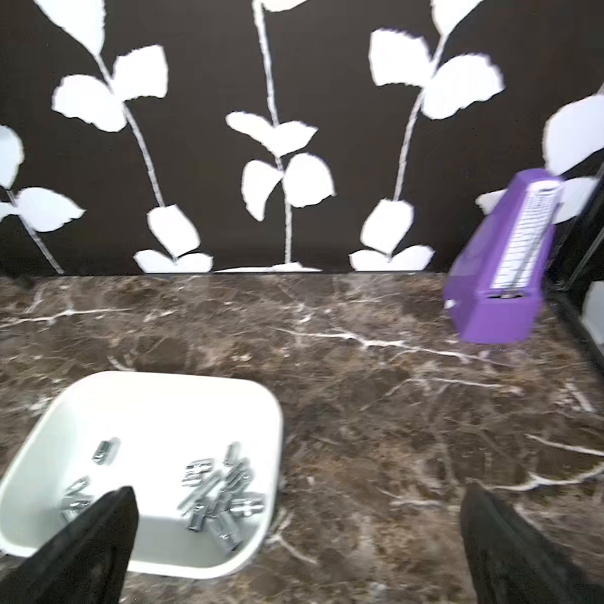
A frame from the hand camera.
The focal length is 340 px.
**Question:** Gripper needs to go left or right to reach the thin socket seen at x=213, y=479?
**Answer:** Relative to the end effector, the thin socket seen at x=213, y=479 falls on the left.

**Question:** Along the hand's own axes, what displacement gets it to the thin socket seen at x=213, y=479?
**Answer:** The fingertips will meet the thin socket seen at x=213, y=479 after a gripper-frame move of 85 mm to the left, 216 mm down and 177 mm forward.

